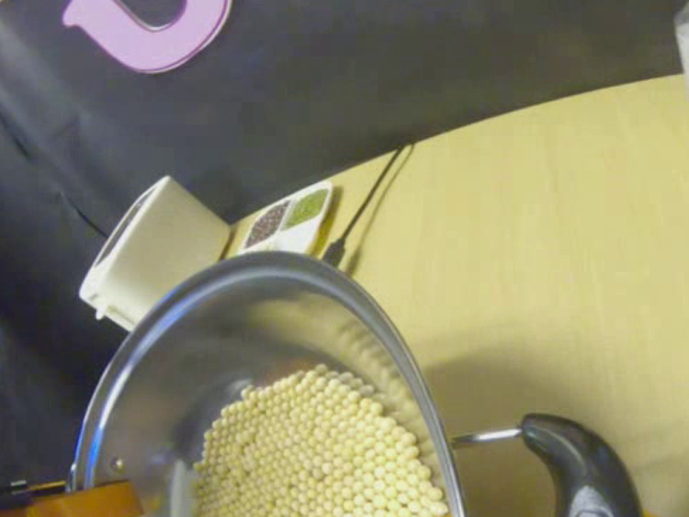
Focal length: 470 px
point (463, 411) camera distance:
288 mm
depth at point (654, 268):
265 mm
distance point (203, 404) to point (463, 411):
177 mm
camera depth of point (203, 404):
266 mm
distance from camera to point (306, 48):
509 mm
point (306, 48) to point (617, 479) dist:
566 mm
